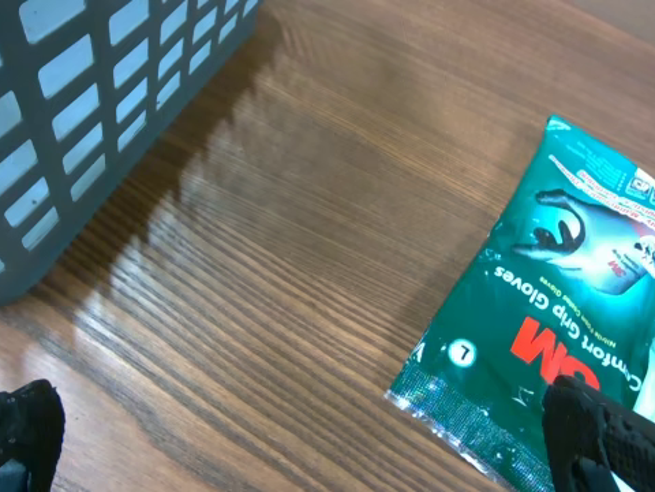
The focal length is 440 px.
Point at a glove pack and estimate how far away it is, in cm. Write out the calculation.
Position in the image: (558, 308)
Edges: (470, 264), (645, 369)
Span in pixels = sqrt((645 - 470)**2 + (369 - 264)**2) = 204 px
Real span ~ 12.5 cm
Distance from the camera = focal length * real span / span in pixels = 440 * 12.5 / 204 = 27.0 cm
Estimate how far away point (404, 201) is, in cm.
31.7
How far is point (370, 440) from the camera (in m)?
0.231
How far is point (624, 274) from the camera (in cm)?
30.2
